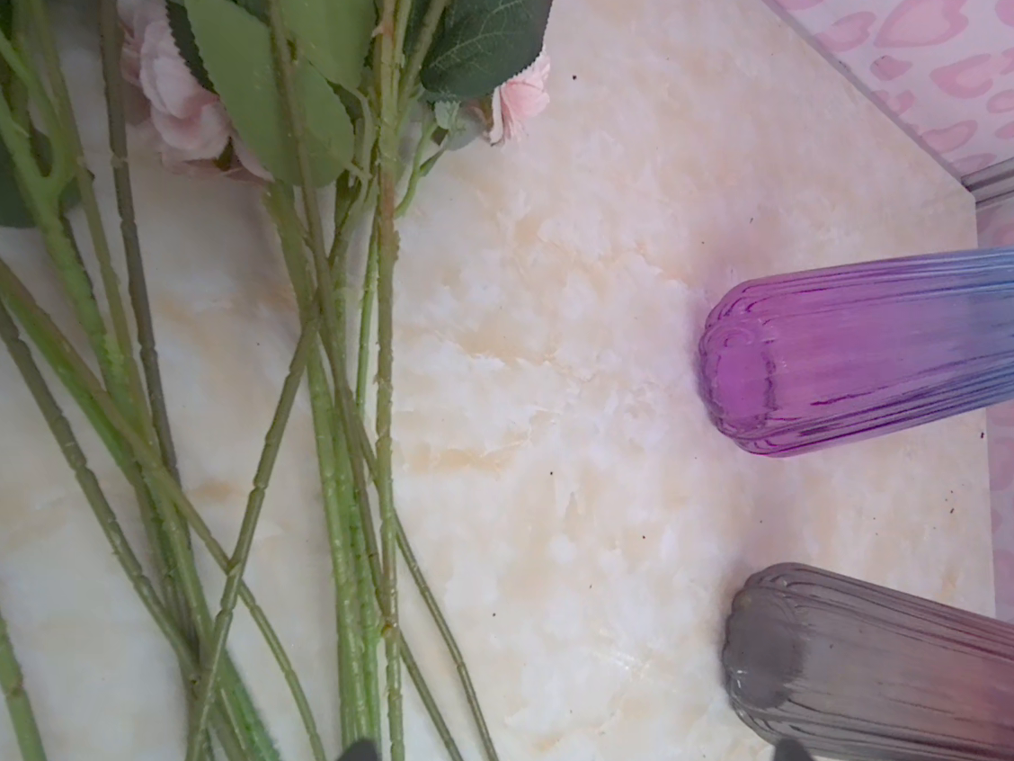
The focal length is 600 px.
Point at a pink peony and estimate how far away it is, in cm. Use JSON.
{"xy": [518, 101], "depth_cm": 25.2}
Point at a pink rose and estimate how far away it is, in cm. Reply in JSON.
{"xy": [189, 127], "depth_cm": 19.6}
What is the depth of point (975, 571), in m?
0.628
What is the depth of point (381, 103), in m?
0.200
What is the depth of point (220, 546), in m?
0.213
